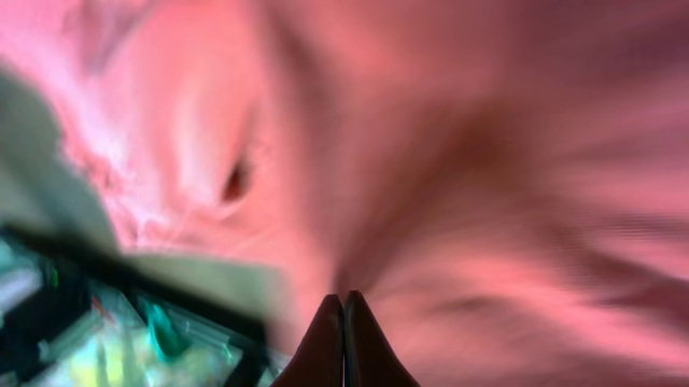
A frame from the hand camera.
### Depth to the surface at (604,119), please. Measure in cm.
Approx. 10.3 cm

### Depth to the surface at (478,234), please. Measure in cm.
Approx. 14.6 cm

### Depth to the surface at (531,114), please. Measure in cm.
Approx. 11.1 cm

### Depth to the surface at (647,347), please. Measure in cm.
Approx. 14.1 cm

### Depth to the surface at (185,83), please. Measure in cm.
Approx. 17.0 cm

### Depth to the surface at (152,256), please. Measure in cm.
Approx. 31.8 cm

